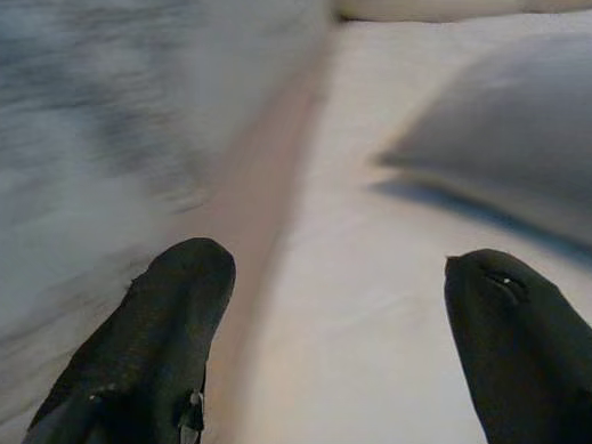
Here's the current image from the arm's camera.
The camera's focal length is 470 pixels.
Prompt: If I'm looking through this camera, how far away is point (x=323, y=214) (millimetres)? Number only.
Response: 435

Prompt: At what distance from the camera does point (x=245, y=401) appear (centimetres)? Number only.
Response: 28.3

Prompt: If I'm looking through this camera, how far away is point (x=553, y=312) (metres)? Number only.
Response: 0.070

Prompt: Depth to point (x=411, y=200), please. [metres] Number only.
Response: 0.448

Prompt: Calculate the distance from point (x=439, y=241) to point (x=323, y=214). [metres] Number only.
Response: 0.107

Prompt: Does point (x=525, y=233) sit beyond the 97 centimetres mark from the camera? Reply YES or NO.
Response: NO

